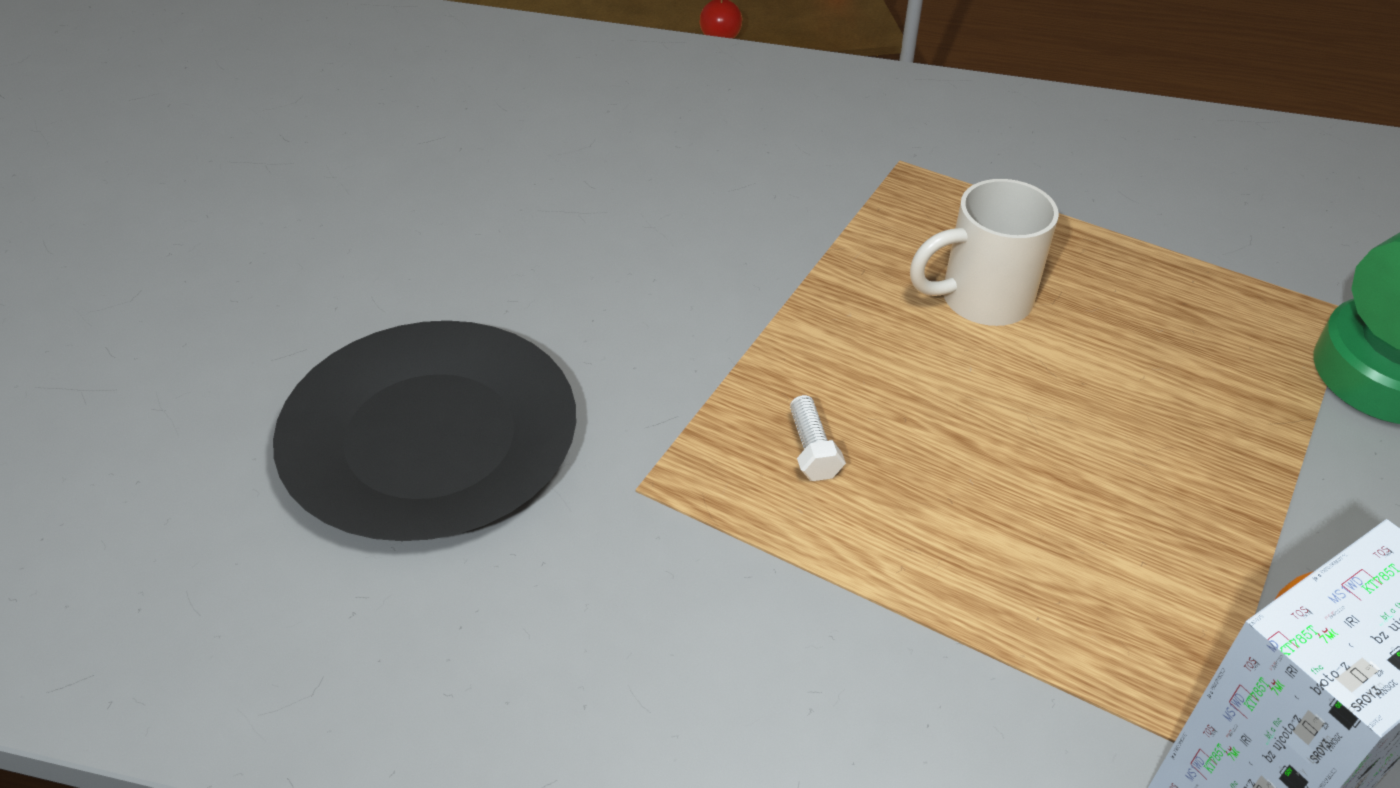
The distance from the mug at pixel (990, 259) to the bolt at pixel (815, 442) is 18.5 cm.
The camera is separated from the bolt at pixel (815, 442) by 76.8 cm.
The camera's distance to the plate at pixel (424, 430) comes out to 79.3 cm.
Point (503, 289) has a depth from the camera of 89.6 cm.
